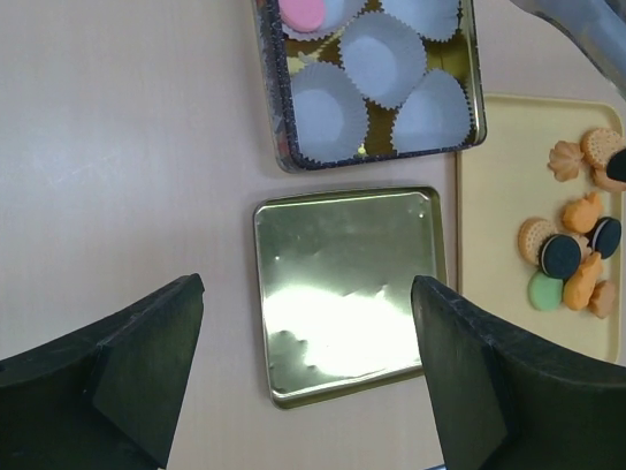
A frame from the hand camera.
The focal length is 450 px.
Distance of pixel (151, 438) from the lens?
That's 4.2 in.
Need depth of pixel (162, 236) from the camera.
The camera is 13.4 in from pixel (162, 236).
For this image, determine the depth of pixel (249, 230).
Roughly 14.3 in from the viewpoint.
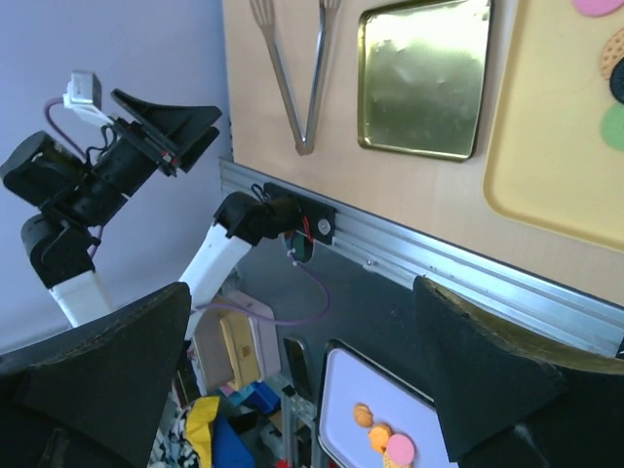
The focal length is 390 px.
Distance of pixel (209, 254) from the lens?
That's 24.4 in.
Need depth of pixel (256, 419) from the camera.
The camera is 84.1 in from pixel (256, 419).
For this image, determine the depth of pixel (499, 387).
Roughly 3.1 in from the viewpoint.
